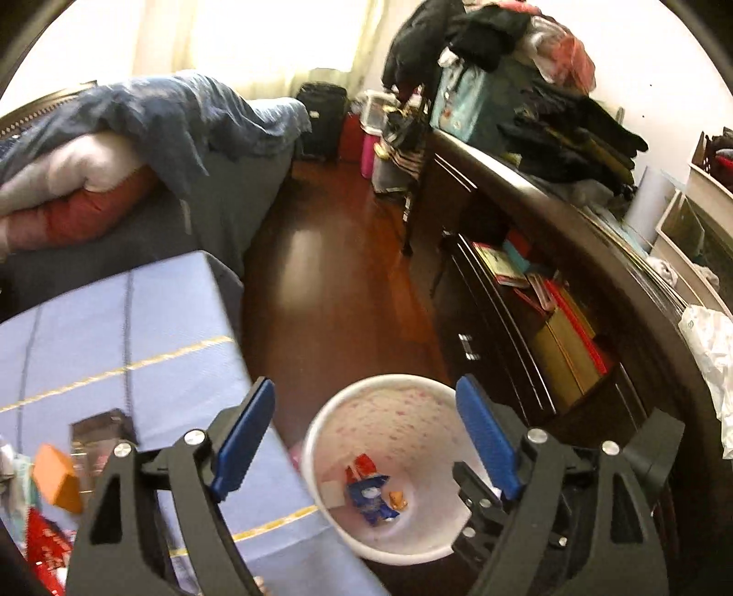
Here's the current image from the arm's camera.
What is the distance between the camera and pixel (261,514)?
Looks like 13.1 cm.
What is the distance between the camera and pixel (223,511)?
Looks like 12.5 cm.
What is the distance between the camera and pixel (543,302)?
Looks like 63.6 cm.
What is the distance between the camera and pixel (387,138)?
Looks like 147.0 cm.
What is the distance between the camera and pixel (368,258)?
Looks like 131.3 cm.
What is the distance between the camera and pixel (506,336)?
Looks like 57.2 cm.
